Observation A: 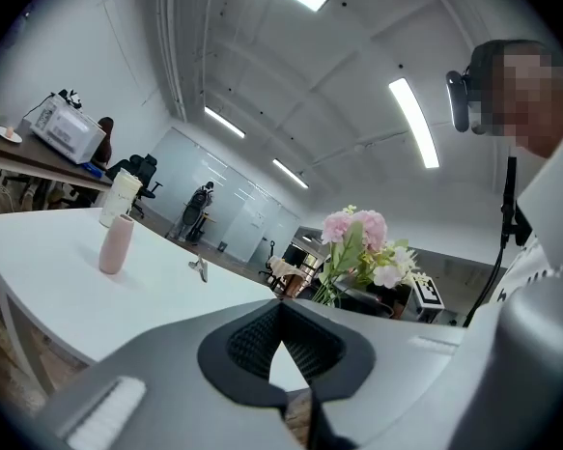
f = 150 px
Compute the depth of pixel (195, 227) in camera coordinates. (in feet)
approx. 11.2 feet
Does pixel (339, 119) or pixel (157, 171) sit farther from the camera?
pixel (157, 171)
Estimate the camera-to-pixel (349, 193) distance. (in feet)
approx. 14.0 feet
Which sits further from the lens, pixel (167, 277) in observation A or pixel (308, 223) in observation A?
pixel (308, 223) in observation A
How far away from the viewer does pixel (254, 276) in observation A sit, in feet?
approx. 12.8 feet
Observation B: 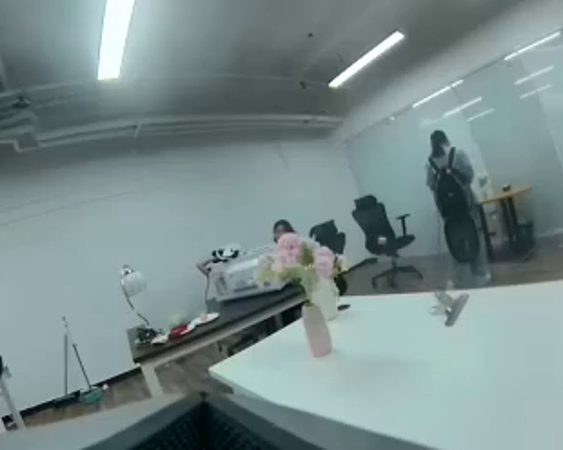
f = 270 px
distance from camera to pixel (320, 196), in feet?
approx. 15.8 feet
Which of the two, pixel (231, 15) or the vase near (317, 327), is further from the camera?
pixel (231, 15)
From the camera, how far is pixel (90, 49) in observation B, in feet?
approx. 7.3 feet
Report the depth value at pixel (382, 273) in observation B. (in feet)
approx. 12.5 feet
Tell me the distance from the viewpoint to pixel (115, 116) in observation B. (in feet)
approx. 9.4 feet
